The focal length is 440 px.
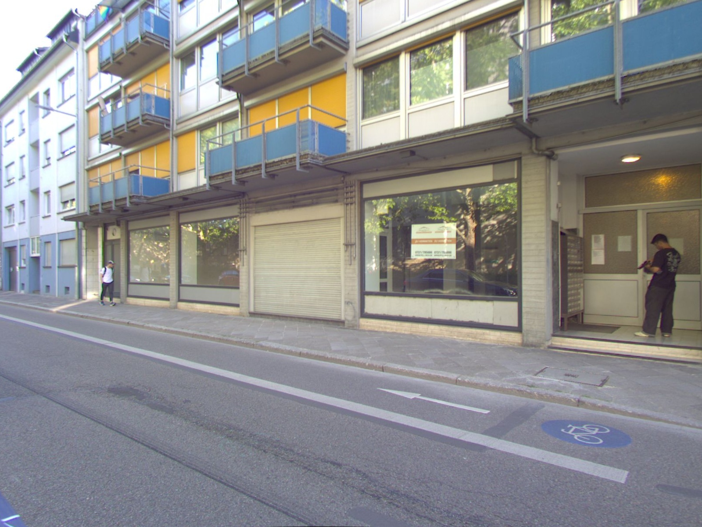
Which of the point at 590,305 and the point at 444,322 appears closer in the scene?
the point at 444,322

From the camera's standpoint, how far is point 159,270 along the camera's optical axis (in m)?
18.7

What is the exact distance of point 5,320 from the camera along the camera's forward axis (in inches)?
539

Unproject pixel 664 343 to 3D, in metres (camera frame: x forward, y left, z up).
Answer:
(7.55, -5.12, -1.28)

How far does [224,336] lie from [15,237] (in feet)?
86.2

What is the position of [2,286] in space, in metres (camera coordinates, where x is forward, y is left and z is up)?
(29.39, 24.62, -1.63)

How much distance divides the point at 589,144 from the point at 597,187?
7.50 ft

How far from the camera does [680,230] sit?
28.4 ft

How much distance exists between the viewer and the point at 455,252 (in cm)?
884

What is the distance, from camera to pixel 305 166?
9.40 meters

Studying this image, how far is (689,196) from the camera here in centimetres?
858

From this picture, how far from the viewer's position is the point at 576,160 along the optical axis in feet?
27.9

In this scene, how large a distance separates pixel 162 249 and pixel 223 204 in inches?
274

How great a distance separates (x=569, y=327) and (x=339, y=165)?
5.48m

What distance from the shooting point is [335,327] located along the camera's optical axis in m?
10.5

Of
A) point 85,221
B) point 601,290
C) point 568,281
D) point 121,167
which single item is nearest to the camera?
point 568,281

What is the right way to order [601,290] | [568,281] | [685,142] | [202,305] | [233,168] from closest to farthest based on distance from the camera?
1. [685,142]
2. [568,281]
3. [601,290]
4. [233,168]
5. [202,305]

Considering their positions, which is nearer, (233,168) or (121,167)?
(233,168)

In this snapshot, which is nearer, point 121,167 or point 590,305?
point 590,305

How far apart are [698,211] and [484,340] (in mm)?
4508

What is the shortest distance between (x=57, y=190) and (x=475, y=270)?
2166 cm

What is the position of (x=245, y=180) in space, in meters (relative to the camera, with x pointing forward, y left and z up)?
(10.75, 2.65, 2.01)

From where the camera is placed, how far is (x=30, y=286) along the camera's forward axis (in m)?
25.7
